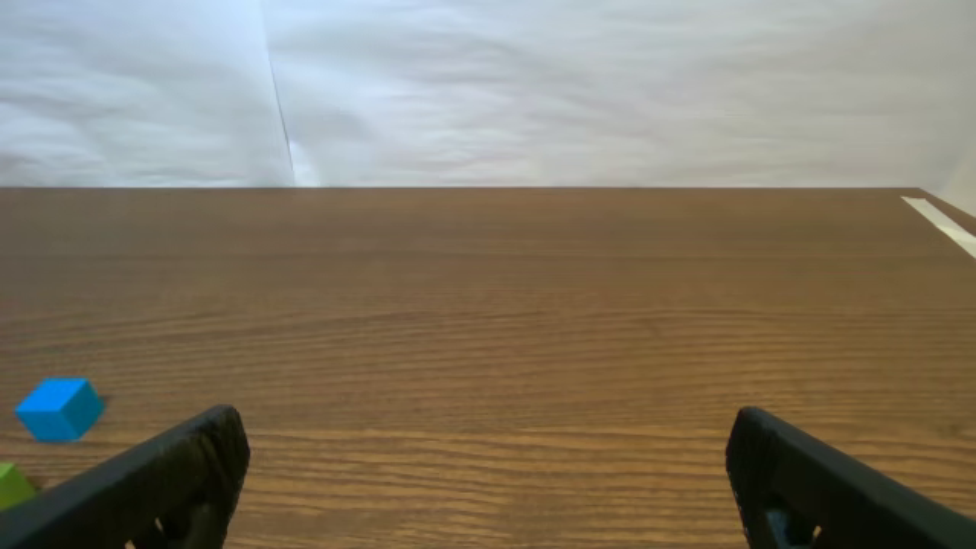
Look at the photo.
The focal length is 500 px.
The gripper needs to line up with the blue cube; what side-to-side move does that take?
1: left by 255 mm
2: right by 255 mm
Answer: 1
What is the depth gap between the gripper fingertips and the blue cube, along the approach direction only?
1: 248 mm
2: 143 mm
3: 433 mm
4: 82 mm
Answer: 2
